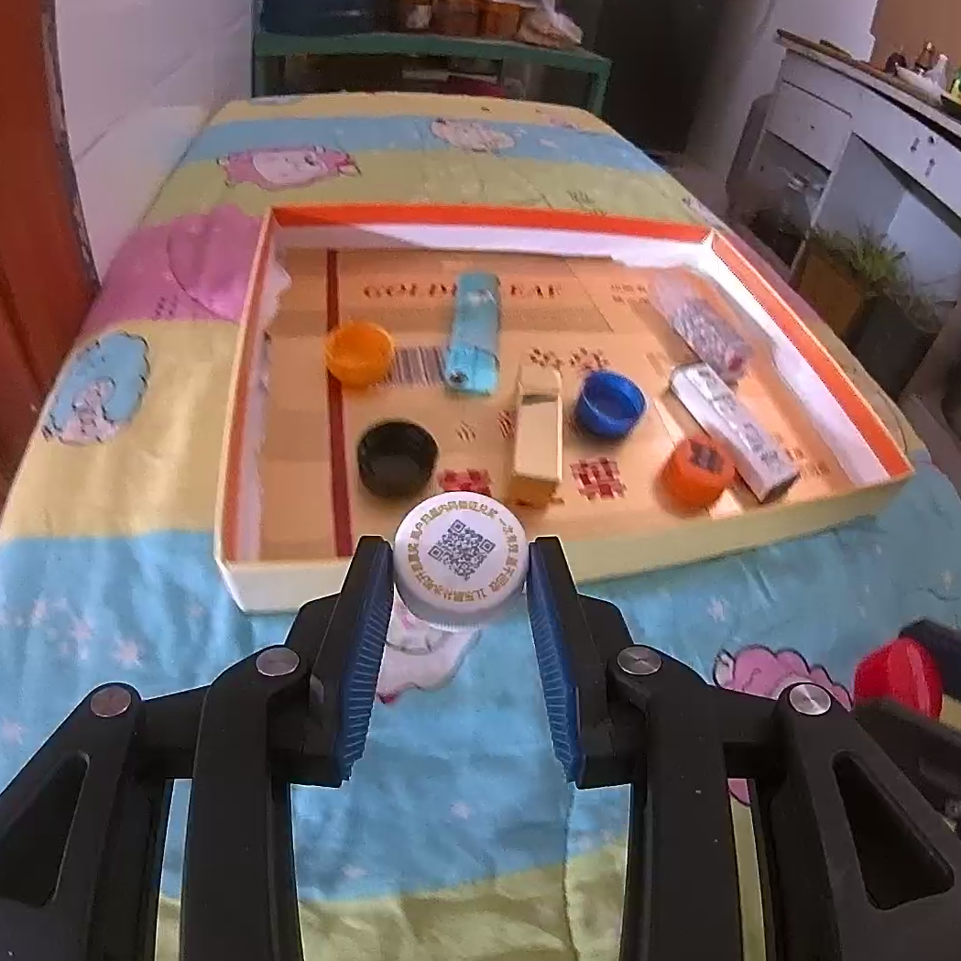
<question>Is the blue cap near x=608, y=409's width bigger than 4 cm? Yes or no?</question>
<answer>no</answer>
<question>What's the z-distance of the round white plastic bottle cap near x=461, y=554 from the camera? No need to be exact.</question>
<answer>12 cm</answer>
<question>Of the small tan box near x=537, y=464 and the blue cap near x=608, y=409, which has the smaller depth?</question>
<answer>the small tan box</answer>
